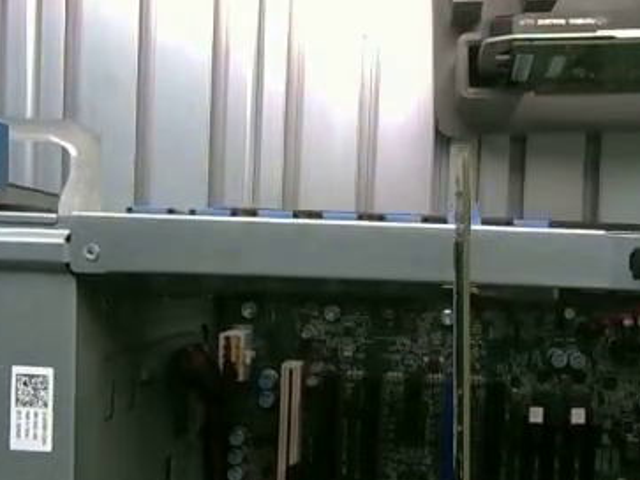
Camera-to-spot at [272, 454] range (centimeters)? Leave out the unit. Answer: 35
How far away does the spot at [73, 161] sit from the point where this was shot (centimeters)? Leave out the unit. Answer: 25
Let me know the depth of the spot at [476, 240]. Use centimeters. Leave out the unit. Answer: 20
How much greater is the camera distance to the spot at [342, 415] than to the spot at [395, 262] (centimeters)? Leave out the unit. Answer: 15
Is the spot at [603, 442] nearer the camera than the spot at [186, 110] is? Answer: yep
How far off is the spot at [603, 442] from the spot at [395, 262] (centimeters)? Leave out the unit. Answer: 20
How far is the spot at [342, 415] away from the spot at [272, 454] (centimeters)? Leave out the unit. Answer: 4
